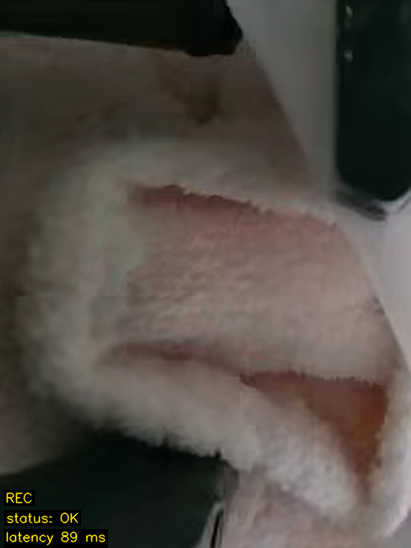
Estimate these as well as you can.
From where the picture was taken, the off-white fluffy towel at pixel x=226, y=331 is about 9.0 centimetres away.
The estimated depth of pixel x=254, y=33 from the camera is 8.5 centimetres.
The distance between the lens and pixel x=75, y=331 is 8.2 centimetres.
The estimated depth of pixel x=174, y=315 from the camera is 8.7 centimetres.
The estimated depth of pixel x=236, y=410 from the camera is 8.9 centimetres.
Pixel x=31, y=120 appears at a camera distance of 9.1 centimetres.
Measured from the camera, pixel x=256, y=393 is 9.2 centimetres away.
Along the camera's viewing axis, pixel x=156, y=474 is 8.4 centimetres out.
